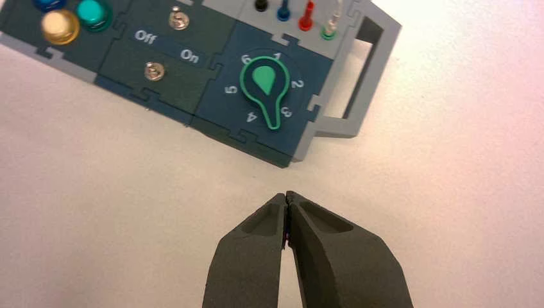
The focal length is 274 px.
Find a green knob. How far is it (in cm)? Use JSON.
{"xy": [266, 87], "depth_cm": 22.9}
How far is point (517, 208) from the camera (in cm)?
32.4
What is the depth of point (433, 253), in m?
0.322
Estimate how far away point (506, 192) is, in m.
0.325
